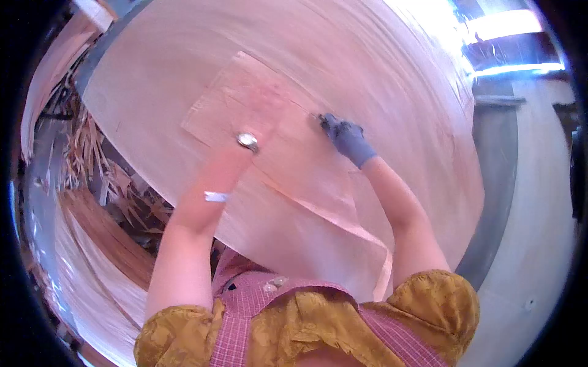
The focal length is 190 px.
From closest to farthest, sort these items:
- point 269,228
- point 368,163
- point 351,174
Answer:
point 368,163 < point 269,228 < point 351,174

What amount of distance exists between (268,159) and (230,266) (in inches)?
15.83

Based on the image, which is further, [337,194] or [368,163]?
[337,194]

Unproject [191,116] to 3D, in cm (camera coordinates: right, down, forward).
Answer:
(-26.5, -14.9, 39.6)

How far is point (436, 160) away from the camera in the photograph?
667 mm

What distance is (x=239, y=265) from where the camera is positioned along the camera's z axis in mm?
573

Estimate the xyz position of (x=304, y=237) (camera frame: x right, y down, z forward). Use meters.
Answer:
(0.019, 0.181, 0.537)

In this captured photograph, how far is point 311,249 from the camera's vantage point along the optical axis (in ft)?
1.812

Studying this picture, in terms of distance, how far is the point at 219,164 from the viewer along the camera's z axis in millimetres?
430

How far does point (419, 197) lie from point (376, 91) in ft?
1.478

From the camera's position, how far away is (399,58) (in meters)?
0.595

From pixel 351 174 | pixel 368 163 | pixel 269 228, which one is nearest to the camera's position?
pixel 368 163

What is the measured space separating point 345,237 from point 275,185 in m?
0.280

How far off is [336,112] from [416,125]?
0.374 m

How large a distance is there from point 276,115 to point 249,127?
7.6 centimetres

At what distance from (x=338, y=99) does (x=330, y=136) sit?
0.441 ft

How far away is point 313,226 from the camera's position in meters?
0.535

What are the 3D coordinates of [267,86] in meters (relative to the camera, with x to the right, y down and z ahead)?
(-0.080, -0.236, 0.449)

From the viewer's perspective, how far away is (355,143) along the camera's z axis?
1.465 feet

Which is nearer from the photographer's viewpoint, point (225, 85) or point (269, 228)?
point (225, 85)

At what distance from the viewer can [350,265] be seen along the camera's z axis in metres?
0.587

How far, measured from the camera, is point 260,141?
457 mm
